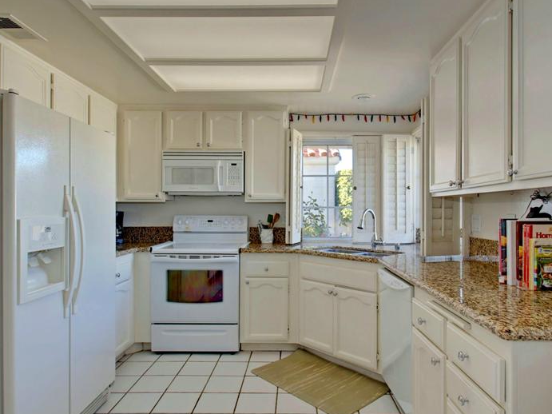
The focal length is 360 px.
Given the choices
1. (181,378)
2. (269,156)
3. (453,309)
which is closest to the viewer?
(453,309)

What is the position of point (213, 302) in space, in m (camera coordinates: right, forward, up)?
(-0.51, 2.94, -0.78)

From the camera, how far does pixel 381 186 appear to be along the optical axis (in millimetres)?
3499

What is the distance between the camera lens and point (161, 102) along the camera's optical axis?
3.28 metres

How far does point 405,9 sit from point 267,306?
90.1 inches

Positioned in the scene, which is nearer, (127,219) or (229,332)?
(229,332)

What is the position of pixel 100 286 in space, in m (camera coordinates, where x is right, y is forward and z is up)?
(-1.04, 2.11, -0.47)

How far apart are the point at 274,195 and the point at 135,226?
1.46m

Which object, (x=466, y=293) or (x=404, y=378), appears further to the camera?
(x=404, y=378)

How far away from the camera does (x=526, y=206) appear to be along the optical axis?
1846 millimetres

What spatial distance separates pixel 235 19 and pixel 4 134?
3.89 feet

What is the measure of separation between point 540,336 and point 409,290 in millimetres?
848

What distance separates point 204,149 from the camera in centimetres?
331

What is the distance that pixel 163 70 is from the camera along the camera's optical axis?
99.6 inches

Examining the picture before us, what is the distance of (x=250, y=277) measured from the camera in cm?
298

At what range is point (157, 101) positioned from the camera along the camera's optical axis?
3260mm

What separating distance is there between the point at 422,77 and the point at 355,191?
1302mm

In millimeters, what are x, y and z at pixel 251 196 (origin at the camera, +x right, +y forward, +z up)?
(-229, 3321, 100)

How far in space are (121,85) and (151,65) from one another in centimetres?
61

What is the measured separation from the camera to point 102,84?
9.09ft

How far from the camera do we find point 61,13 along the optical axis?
5.72ft

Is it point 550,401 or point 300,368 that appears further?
point 300,368

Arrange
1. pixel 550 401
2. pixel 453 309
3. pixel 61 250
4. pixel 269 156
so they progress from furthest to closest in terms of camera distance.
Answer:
pixel 269 156 → pixel 61 250 → pixel 453 309 → pixel 550 401
